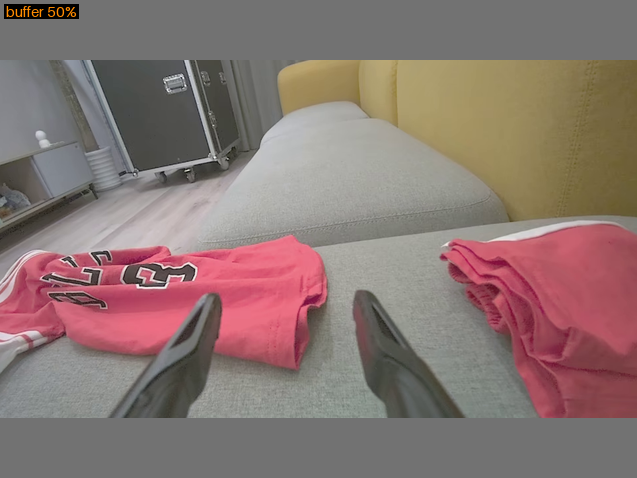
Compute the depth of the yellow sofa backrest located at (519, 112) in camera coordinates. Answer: Approximately 0.549 m.
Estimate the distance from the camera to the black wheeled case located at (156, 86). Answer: 2.269 m or so.
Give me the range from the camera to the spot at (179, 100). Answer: It's 2.314 m away.
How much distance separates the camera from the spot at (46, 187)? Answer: I'd estimate 2.140 m.
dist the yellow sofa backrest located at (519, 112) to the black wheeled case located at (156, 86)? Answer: Straight line: 2.408 m.
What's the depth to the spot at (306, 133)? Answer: Close to 1.258 m.
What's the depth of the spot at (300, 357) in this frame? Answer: It's roughly 0.204 m from the lens.
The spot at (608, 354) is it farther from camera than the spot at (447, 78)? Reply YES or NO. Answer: NO
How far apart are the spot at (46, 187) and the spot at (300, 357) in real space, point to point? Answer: It comes to 2.762 m.
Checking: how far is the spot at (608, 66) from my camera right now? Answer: It's about 0.420 m away.
